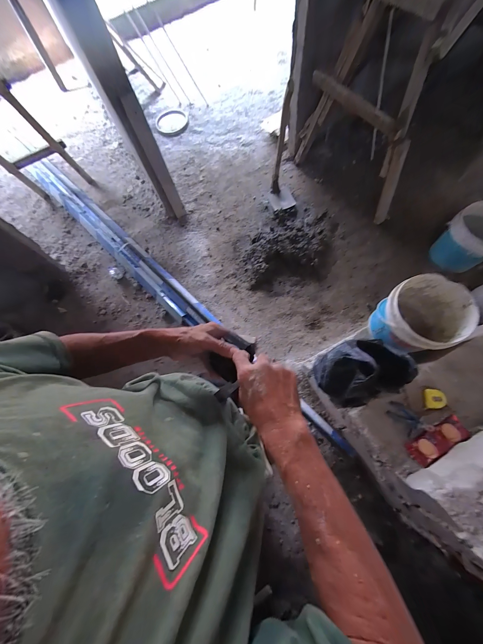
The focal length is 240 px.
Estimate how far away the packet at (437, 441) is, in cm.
84.8
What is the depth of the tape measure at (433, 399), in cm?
88.5
